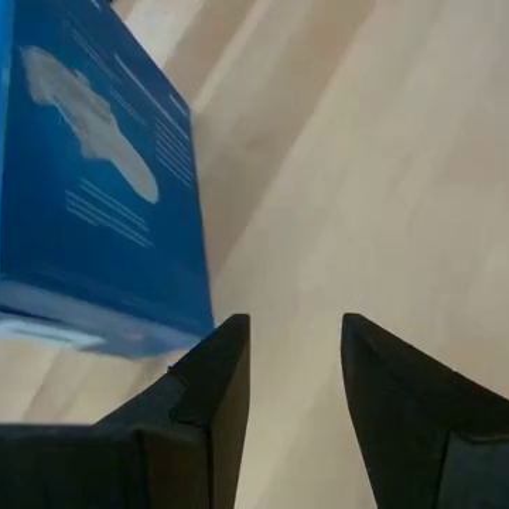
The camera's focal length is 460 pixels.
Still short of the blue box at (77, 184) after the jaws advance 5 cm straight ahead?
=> yes
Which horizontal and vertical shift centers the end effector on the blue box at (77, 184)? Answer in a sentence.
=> The offset is 8.5 cm left and 1.9 cm up.
